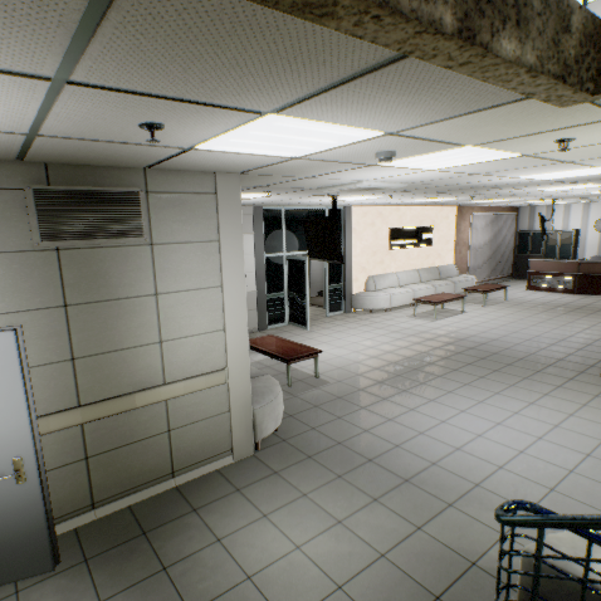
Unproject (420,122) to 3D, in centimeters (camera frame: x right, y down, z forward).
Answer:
(71, -107, 252)

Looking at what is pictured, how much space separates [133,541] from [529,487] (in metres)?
3.93

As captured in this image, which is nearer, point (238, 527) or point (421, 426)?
point (238, 527)

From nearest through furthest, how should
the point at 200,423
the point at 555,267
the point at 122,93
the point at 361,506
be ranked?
1. the point at 122,93
2. the point at 361,506
3. the point at 200,423
4. the point at 555,267

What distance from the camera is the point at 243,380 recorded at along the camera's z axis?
182 inches

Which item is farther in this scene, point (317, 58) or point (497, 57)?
point (317, 58)

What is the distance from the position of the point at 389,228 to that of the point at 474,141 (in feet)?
35.2

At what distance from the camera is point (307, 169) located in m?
4.21

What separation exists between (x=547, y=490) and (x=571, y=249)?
53.7ft

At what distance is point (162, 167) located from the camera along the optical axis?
3.68 metres

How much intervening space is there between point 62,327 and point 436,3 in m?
3.48

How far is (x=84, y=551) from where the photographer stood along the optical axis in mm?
3325

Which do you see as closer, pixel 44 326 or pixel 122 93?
pixel 122 93

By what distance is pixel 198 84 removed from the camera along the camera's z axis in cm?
167

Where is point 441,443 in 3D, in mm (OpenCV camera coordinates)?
(1743, 1790, 5120)

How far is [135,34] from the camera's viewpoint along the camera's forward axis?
1.22 meters

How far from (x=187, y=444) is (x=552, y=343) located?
8.39m

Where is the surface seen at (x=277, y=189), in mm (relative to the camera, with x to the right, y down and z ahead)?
(-377, -1680, 6149)

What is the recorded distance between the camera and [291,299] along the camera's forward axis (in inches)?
446

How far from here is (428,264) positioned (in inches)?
609

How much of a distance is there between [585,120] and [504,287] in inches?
490

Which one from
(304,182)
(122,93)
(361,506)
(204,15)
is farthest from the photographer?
(304,182)

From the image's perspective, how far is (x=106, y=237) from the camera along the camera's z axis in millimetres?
3504
